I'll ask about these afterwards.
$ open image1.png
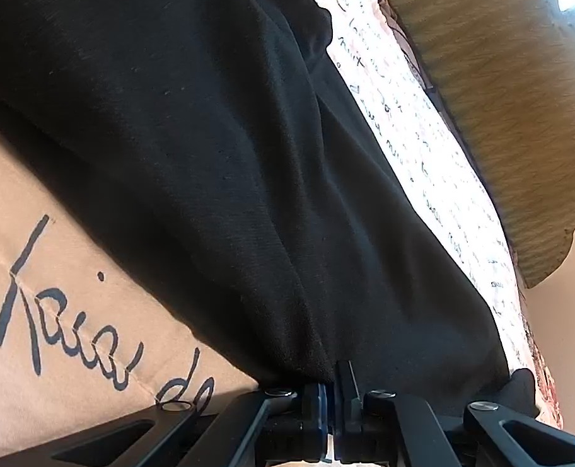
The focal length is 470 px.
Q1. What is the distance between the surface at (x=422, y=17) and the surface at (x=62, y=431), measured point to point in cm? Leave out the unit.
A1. 162.8

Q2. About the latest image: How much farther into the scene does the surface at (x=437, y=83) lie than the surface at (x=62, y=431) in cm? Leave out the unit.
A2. 152.7

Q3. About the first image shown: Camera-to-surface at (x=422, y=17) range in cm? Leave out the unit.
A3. 142.4

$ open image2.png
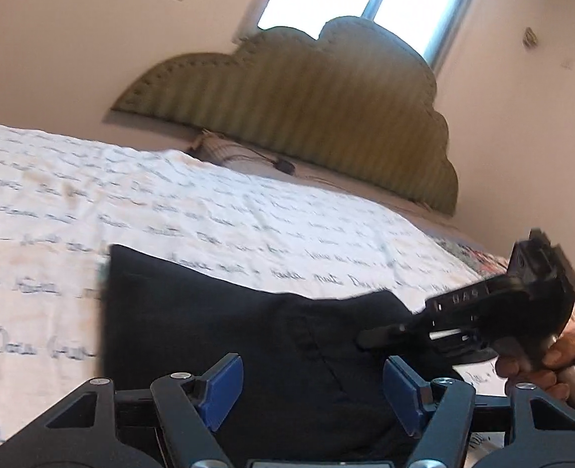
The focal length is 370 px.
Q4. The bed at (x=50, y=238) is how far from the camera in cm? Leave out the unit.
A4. 31.5

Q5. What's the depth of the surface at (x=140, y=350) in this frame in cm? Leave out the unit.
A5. 22.3

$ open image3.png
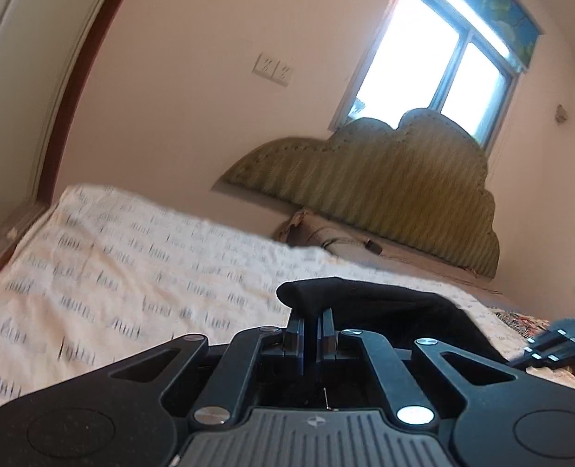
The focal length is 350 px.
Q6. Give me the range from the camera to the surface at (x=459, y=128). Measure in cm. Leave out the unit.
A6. 185.9

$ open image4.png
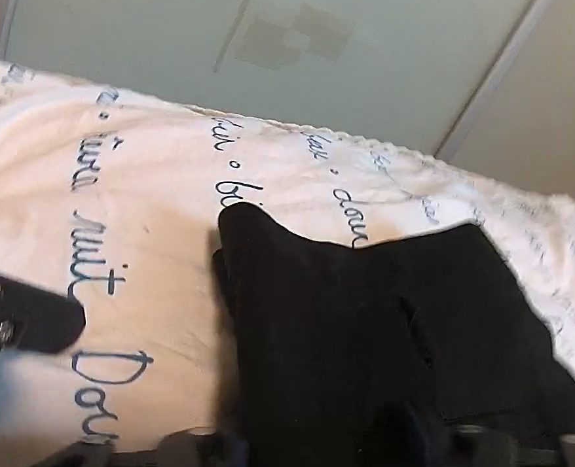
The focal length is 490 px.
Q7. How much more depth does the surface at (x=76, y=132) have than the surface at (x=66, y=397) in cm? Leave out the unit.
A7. 10.0

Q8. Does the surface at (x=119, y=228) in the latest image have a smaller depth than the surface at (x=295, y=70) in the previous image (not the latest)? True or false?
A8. True.

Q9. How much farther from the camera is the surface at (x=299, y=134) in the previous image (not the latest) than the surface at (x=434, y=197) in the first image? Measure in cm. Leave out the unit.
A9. 116.7

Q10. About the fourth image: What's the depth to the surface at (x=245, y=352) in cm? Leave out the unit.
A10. 13.5

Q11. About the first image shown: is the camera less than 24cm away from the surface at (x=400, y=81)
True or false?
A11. False.

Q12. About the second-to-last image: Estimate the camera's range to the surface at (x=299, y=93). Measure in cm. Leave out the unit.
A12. 156.0

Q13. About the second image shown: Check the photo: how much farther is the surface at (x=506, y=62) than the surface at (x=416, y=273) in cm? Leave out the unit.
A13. 147.6

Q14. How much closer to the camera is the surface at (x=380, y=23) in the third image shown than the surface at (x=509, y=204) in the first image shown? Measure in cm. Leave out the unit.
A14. 46.5

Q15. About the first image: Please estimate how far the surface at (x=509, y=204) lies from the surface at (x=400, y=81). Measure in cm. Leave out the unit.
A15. 168.7

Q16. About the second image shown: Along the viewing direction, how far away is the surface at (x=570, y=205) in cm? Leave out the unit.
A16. 184.8

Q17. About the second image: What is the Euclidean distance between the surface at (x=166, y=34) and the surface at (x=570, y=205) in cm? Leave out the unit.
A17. 240.8

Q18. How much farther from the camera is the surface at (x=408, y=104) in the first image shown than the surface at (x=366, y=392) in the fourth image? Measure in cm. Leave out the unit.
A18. 42.5

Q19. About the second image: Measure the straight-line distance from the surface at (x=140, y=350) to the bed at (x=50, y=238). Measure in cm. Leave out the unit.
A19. 18.2

